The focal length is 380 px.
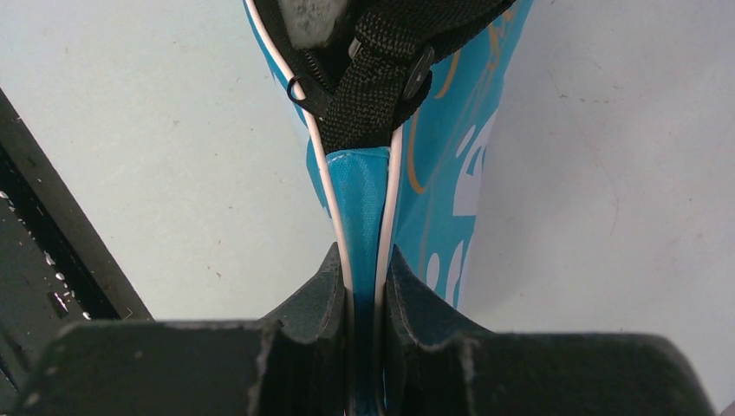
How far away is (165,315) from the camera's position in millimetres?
278

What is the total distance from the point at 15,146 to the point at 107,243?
0.097 meters

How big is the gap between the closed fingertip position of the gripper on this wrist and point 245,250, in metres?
0.169

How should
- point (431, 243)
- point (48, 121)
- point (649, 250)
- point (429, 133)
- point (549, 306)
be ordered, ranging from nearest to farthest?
1. point (429, 133)
2. point (431, 243)
3. point (48, 121)
4. point (549, 306)
5. point (649, 250)

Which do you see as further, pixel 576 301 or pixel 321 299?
pixel 576 301

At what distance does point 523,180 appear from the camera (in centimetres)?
33.6

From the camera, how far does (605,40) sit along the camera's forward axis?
35.2cm

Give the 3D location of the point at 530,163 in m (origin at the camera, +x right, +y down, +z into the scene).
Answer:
(0.144, -0.041, 0.337)

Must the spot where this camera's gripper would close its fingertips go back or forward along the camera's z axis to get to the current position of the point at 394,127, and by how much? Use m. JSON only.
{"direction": "back", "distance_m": 0.051}

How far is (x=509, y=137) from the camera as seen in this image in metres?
0.333

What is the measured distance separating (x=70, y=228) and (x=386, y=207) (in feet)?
0.918

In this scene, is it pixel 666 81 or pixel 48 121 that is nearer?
pixel 48 121

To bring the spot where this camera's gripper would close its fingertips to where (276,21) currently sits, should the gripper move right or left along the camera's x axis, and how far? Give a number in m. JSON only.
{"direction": "left", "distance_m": 0.026}

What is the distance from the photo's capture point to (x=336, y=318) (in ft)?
0.261

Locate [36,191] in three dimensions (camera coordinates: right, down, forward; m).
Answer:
(-0.241, -0.012, 0.266)

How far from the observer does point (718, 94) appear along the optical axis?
0.379m

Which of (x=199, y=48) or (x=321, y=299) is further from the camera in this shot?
(x=199, y=48)

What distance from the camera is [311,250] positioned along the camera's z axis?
0.299 meters

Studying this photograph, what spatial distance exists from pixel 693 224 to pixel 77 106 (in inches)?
21.91

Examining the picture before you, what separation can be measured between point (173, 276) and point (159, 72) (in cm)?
15.2

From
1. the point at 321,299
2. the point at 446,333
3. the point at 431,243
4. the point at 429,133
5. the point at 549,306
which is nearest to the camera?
the point at 446,333

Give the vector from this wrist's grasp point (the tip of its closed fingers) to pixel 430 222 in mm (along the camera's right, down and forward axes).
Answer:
(30, -10, 29)

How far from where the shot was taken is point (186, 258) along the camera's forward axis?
28.0 cm

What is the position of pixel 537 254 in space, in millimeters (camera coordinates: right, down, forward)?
(152, 42, 339)

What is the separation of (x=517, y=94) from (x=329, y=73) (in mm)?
278

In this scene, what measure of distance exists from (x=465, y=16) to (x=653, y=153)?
372mm

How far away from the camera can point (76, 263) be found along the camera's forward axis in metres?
0.269
